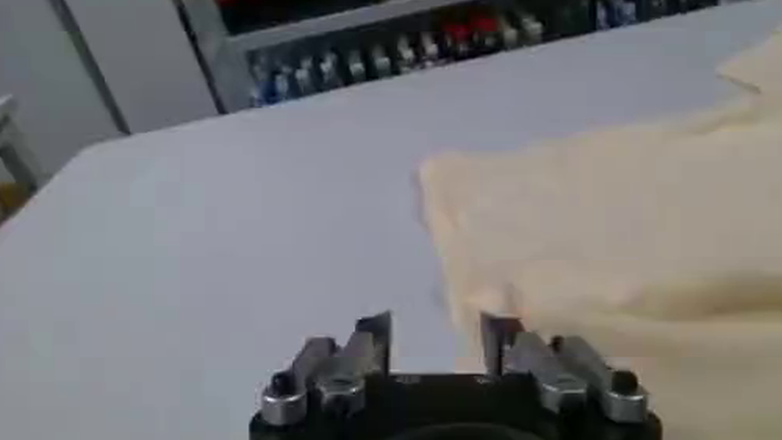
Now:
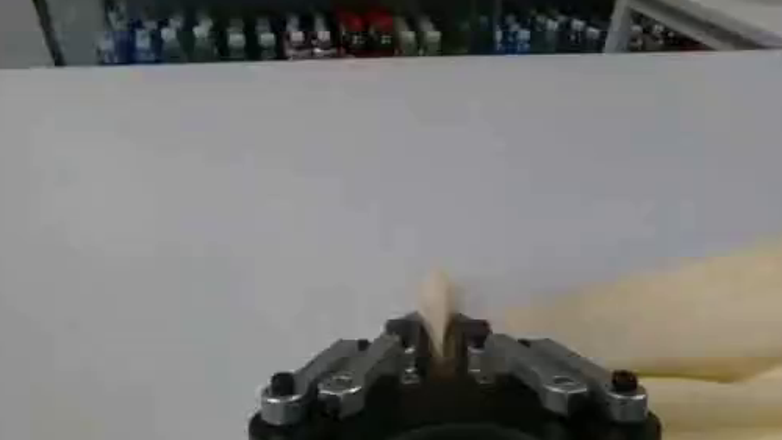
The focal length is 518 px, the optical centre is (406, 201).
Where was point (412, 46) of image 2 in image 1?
[515, 41]
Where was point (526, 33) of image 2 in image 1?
[631, 6]
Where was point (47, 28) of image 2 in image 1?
[212, 87]
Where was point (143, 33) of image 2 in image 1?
[281, 77]
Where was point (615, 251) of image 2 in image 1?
[684, 183]
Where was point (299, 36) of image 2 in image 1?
[410, 54]
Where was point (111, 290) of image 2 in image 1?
[293, 252]
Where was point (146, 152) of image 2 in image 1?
[301, 162]
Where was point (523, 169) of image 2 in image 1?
[602, 129]
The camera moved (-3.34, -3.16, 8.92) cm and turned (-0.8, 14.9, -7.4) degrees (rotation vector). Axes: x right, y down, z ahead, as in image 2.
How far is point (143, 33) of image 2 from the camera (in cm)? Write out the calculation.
In image 1: (281, 77)
Lens distortion: small
Without the rotation = (281, 77) rotated by (0.8, -14.9, 7.4) degrees = (145, 30)
Parallax in y = 30 - 33 = -3 px, too small to triangulate
Depth by eye ≈ 123.5 cm
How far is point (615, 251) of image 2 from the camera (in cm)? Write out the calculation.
In image 1: (684, 183)
Lens distortion: small
Without the rotation = (684, 183) rotated by (0.8, -14.9, 7.4) degrees = (529, 202)
Parallax in x = 529 - 615 = -86 px
Pixels from centre = 529 - 406 = 123 px
Depth = (focal length × move right - pixels from centre × move ahead) / parallax = (518 × (-3.34) - 123 × 8.92) / (-86) = (-1730.12 - 1097.16) / (-86) = -2827.28 / (-86) = 32.9 cm
